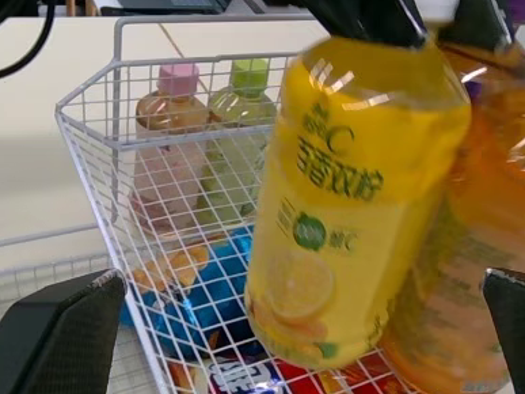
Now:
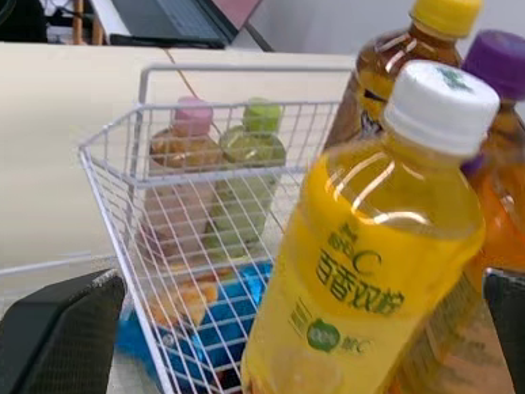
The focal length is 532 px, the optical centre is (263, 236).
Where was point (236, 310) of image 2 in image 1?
[225, 269]
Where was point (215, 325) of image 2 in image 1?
[203, 285]
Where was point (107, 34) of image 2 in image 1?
[99, 8]
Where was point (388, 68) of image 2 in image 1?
hidden
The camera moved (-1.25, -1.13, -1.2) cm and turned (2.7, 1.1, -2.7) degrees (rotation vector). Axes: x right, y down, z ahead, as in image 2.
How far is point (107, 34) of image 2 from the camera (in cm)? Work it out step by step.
Same point in image 1: (99, 8)
Lens distortion: small
Corrected for the turn = (99, 8) rotated by (-2.7, -1.1, 2.7) degrees = (101, 28)
Disparity in x = 101 - 107 = -6 px, too small to triangulate
Depth: about 110.5 cm
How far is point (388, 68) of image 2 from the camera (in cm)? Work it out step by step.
Same point in image 1: hidden, so can't triangulate
Depth: about 28.8 cm
